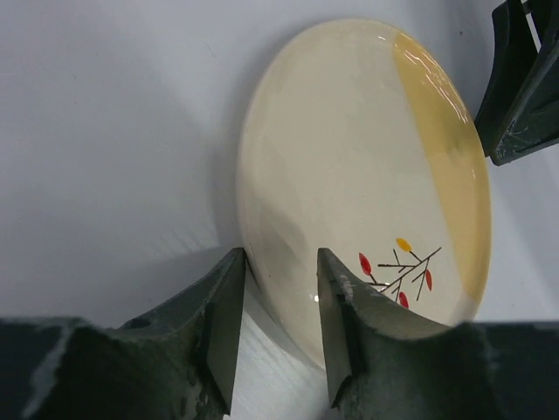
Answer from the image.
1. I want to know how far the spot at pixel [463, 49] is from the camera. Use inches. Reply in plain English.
The camera is separated from the spot at pixel [463, 49] by 10.6 inches.
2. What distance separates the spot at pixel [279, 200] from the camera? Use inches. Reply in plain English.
The distance between the lens and the spot at pixel [279, 200] is 6.3 inches.
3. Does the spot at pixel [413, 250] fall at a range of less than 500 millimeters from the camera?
yes
